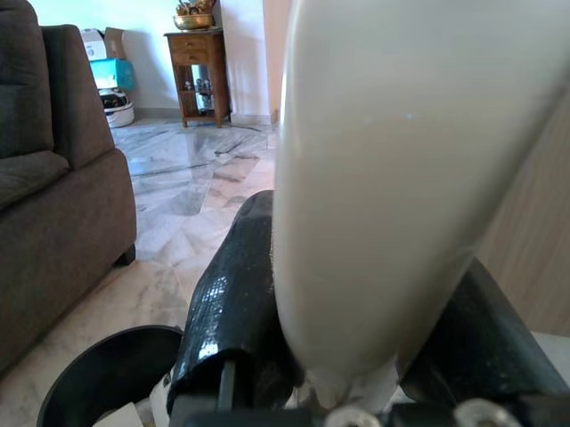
**Question:** Out of point (44, 61) and point (413, 124), which one is the farther away?
**Answer:** Point (44, 61)

**Question:** If I'm looking through this camera, how far away is point (340, 235)? Answer in cm.
**Answer:** Around 6.7 cm

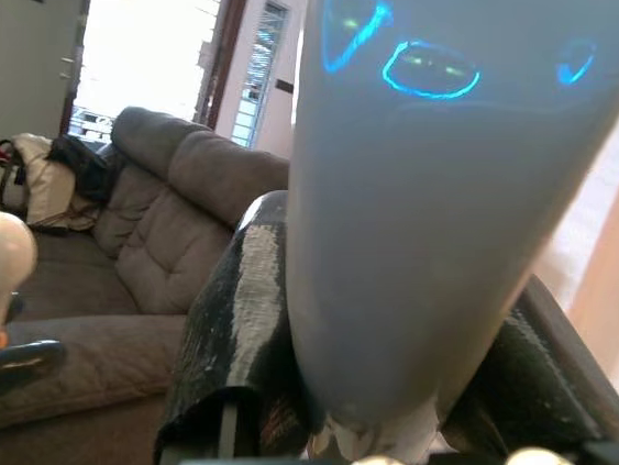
**Question:** If I'm looking through this camera, how far away is point (478, 134)? Answer in cm.
**Answer:** Around 6.3 cm

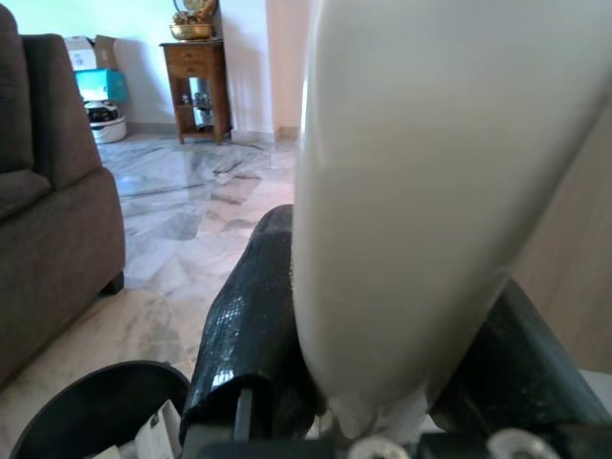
**Question:** If I'm looking through this camera, how far away is point (18, 292)? Answer in cm.
**Answer:** Around 89.0 cm

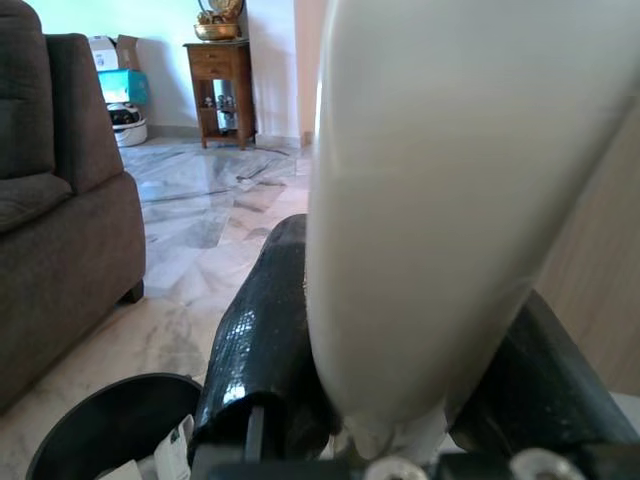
**Question:** If I'm looking through this camera, how far away is point (432, 194)? Answer in cm.
**Answer:** Around 6.3 cm

